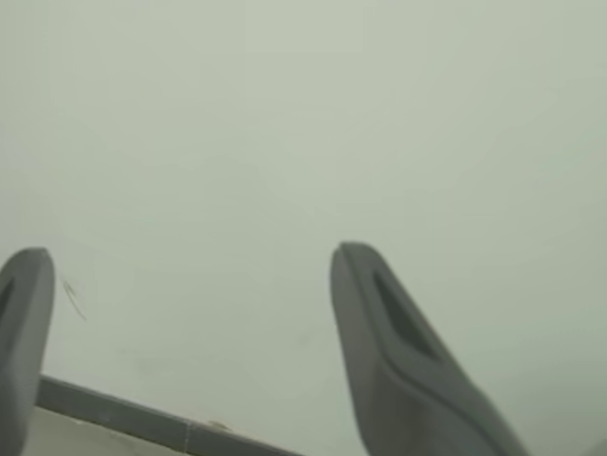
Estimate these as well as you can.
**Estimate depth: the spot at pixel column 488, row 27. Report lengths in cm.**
It's roughly 62.5 centimeters from the lens.

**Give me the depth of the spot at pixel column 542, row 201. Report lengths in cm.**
Roughly 66.9 centimeters.

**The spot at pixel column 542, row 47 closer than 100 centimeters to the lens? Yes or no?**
Yes

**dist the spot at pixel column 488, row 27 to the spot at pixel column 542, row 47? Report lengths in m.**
Roughly 0.044 meters in a straight line.

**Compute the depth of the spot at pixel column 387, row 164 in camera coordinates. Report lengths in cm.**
Approximately 68.2 centimeters.

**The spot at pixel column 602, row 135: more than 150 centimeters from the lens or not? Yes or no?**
No

